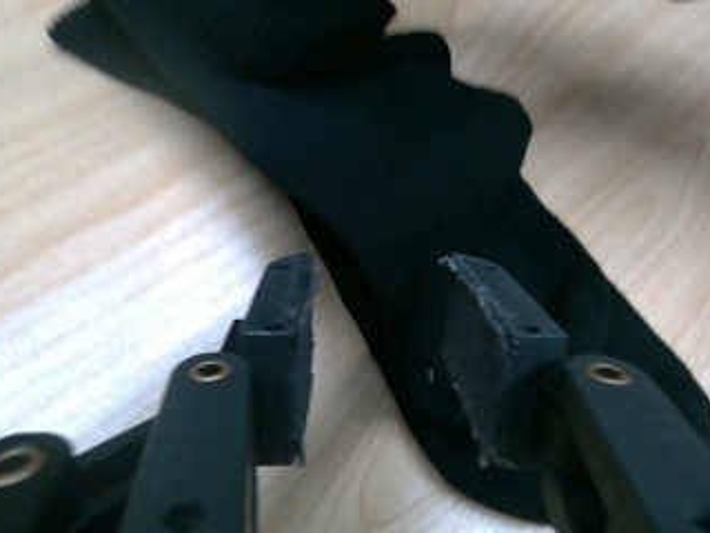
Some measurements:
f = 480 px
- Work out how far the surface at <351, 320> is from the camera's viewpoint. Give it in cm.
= 13.2
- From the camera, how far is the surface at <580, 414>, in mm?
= 63
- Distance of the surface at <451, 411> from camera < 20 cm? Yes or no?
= Yes.
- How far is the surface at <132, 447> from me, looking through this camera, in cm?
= 6.3
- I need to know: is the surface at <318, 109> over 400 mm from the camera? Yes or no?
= No.
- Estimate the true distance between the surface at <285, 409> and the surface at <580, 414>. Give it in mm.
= 41
